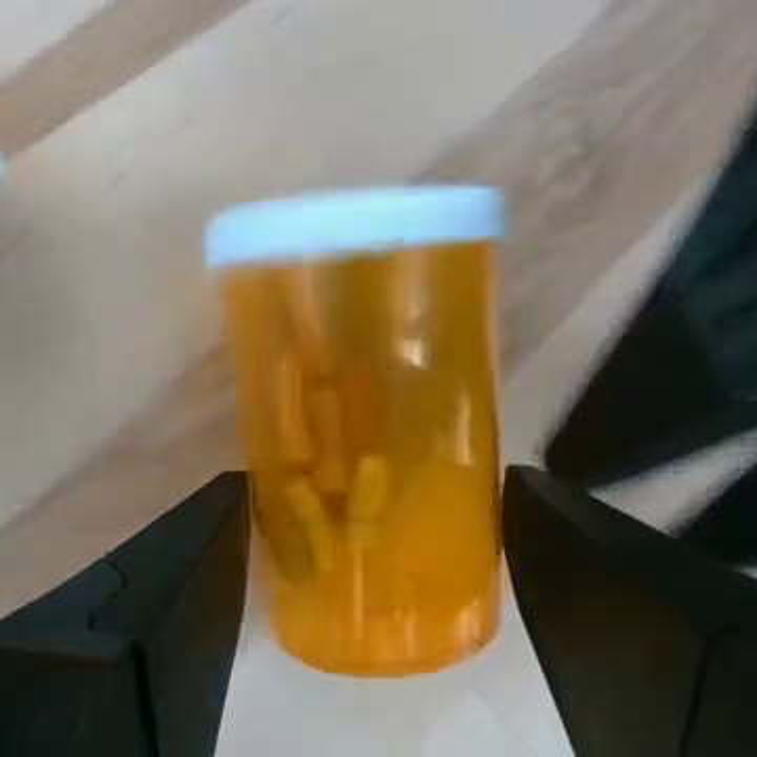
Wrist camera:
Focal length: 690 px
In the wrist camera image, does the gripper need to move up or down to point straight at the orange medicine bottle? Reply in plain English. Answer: Move the hand up.
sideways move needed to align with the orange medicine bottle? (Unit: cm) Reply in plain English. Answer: My estimate is 0.4 centimetres to the left.
